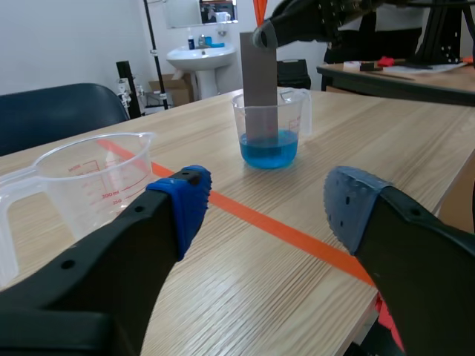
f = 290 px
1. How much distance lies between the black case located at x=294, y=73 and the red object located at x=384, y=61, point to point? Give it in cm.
160
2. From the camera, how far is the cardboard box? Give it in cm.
251
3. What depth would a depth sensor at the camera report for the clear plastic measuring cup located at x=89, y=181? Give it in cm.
21
